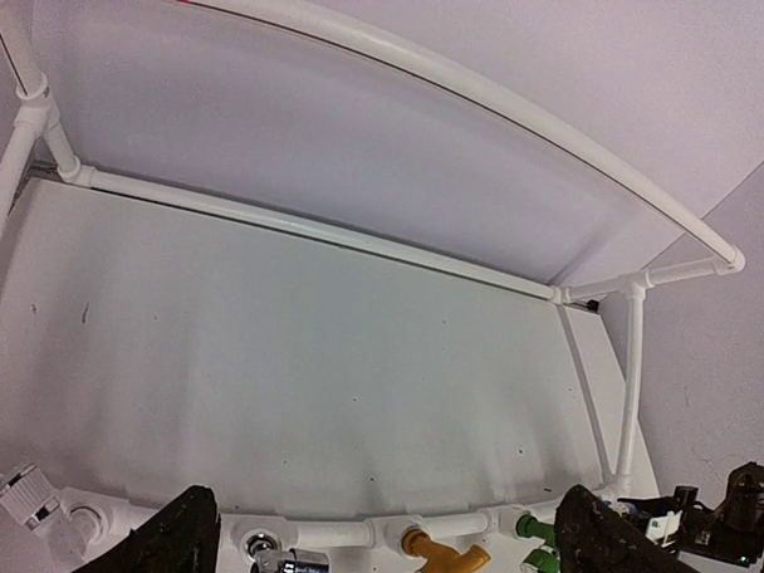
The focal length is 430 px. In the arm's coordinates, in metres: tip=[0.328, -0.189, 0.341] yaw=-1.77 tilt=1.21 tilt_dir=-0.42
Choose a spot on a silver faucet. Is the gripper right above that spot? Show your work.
Silver faucet: at (299, 566)
Where the gripper would land: (205, 556)
Gap right in the image ~ 0.062 m
Gap up in the image ~ -0.001 m
Image right, in the arm's axes = (cos(yaw), sin(yaw)) = (cos(-1.77), sin(-1.77)) = (-0.198, -0.980)
Image up, in the arm's axes = (-sin(yaw), cos(yaw)) = (0.980, -0.198)
Move = gap right * image right + gap up * image up = 0.062 * (-0.198, -0.980) + (-0.001) * (0.980, -0.198) = (-0.013, -0.061) m
New position = tip + move = (0.328, -0.189) + (-0.013, -0.061) = (0.315, -0.250) m
Distance to move = sqrt((-0.013)**2 + (-0.061)**2) = 0.062 m
Lined up (within 0.02 m)? 0.062 >= 0.02, so no
